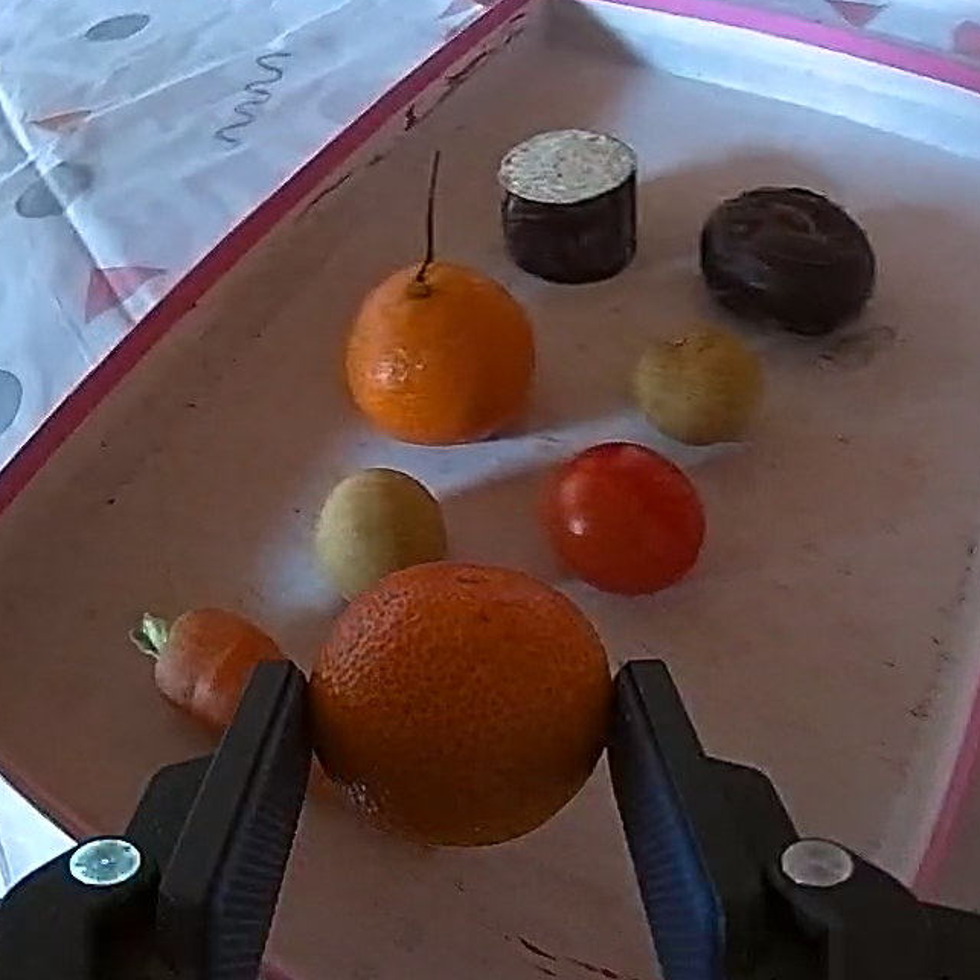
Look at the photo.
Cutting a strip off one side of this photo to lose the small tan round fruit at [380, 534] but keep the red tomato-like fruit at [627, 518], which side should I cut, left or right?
Left.
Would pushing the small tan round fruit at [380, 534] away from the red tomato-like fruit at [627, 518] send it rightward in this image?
No.
